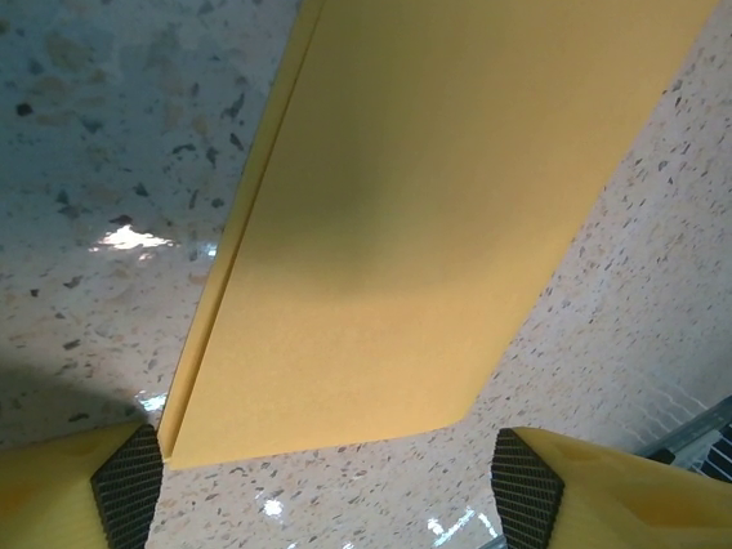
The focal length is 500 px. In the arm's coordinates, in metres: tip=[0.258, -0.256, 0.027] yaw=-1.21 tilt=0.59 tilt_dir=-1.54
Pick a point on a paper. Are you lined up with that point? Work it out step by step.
Paper: pixel (423, 213)
Spot straight below the gripper: (281, 383)
Error right in the image: about 0.033 m
Error up in the image: about 0.031 m
Image right, in the arm's axes = (cos(yaw), sin(yaw)) = (cos(-1.21), sin(-1.21)) = (0.353, -0.936)
Image up, in the arm's axes = (-sin(yaw), cos(yaw)) = (0.936, 0.353)
Move = error right * image right + error up * image up = 0.033 * (0.353, -0.936) + 0.031 * (0.936, 0.353) = (0.041, -0.020) m
Goal = tip + move = (0.258, -0.256) + (0.041, -0.020) = (0.299, -0.276) m
Length of the move = sqrt(0.041^2 + (-0.020)^2) = 0.046 m
Lined up (within 0.02 m)? 0.046 >= 0.02, so no
